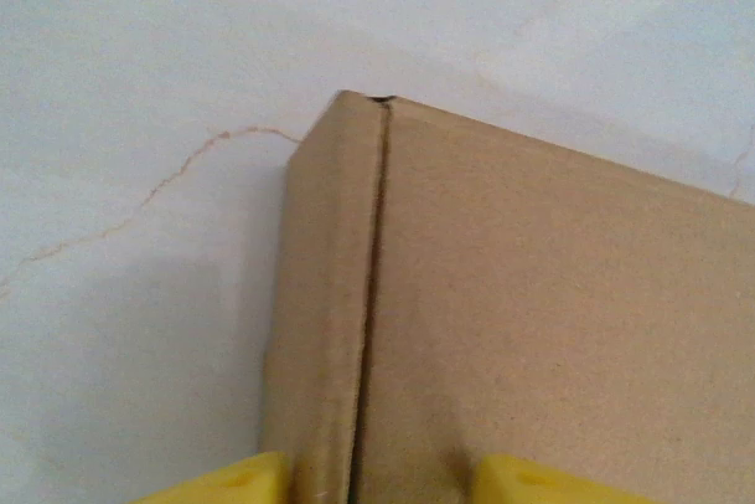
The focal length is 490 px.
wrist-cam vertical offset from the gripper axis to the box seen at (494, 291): 29 mm up.
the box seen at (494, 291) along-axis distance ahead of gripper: 23 mm.
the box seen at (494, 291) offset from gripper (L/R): 23 mm to the right.
